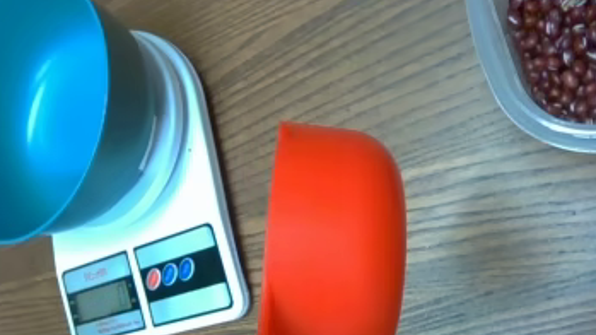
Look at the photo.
Prompt: Is the surface at <195, 101> or is the surface at <40, 233> the farther one from the camera?
Response: the surface at <195, 101>

Prompt: How much distance separates the camera from the surface at <409, 282>?
Response: 310 millimeters

Prompt: How much distance separates the camera from the surface at <200, 60>?
Response: 397 millimeters

Prompt: What distance is the surface at <180, 142> from the camera at?
Response: 356 millimeters

Prompt: Depth of the surface at <55, 98> from the viewer?
Response: 398 millimeters

Prompt: How much distance separates the camera from the surface at <193, 103>?
Response: 365 millimeters

